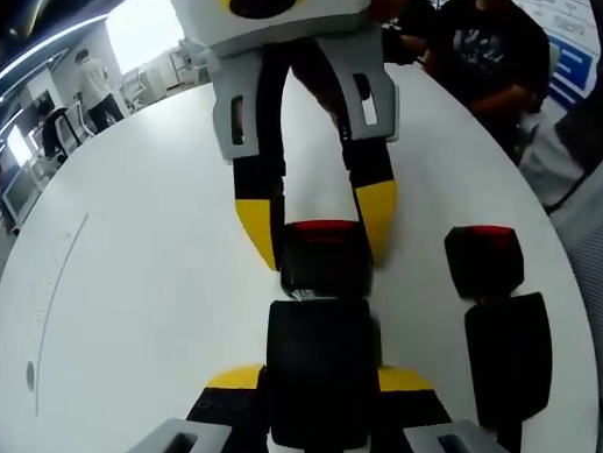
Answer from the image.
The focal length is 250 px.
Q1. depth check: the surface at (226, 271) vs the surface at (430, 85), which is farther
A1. The surface at (430, 85)

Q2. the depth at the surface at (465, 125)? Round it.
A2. 26cm

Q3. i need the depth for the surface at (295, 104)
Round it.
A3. 33cm

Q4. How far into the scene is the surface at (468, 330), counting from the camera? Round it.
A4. 10cm

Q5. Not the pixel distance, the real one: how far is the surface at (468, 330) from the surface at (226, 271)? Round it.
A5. 16cm

